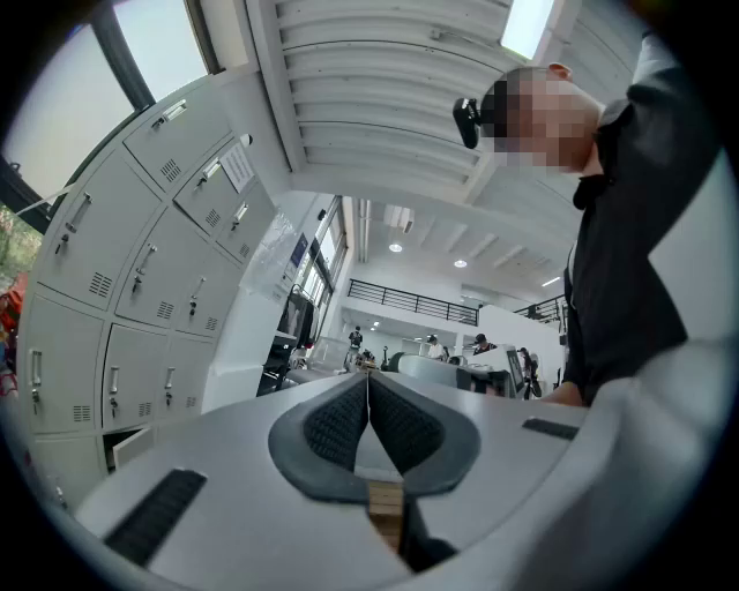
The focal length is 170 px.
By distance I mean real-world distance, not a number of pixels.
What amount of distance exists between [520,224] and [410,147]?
148.7 centimetres

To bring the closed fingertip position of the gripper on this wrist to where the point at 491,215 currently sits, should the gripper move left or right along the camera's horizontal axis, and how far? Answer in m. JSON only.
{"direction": "right", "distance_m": 1.304}

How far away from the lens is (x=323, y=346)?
7.086 ft

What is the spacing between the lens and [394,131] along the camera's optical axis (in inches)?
48.55

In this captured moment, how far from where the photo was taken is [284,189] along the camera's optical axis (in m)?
1.72

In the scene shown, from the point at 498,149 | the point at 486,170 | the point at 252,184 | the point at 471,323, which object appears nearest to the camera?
the point at 252,184

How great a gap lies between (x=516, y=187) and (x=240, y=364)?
290.5 cm

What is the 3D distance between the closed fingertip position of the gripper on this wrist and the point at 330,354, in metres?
2.20

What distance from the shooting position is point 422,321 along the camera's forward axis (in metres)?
5.87

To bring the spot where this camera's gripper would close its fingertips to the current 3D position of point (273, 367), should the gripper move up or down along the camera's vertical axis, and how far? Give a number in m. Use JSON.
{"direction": "down", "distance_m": 0.865}

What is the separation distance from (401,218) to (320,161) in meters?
4.04

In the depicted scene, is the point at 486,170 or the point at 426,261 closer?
the point at 486,170

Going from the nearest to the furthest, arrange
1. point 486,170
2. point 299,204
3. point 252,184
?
point 252,184
point 486,170
point 299,204

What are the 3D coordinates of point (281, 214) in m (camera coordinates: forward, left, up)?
(1.196, 0.676, 0.590)

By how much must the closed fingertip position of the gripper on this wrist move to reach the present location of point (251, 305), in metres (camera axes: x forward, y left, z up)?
(0.887, 0.768, -0.043)

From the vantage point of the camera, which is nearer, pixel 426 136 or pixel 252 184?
pixel 252 184

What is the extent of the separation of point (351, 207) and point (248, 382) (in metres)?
4.80

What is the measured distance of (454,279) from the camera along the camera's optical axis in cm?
632.5

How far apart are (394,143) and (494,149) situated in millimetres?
902

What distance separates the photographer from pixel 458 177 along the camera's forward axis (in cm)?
151.3

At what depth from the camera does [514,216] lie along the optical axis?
1577 mm

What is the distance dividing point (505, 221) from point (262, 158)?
252.8 cm

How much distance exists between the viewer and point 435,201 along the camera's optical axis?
1612mm

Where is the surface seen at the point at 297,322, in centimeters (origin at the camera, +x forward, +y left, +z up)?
(257.6, 111.7, -50.3)

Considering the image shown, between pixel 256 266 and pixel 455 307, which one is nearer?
pixel 256 266

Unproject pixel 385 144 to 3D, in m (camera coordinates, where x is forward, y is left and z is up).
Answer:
(1.397, -0.157, 1.418)

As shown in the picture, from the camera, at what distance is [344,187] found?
1719 millimetres
